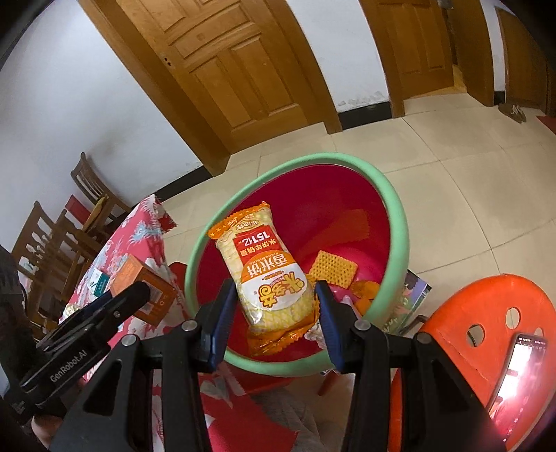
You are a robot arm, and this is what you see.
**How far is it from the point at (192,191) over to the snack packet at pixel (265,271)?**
1.640 m

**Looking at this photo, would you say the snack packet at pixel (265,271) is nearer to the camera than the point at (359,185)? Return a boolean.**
True

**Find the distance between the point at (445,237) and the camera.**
0.589 m

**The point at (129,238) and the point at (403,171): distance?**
1.038 m

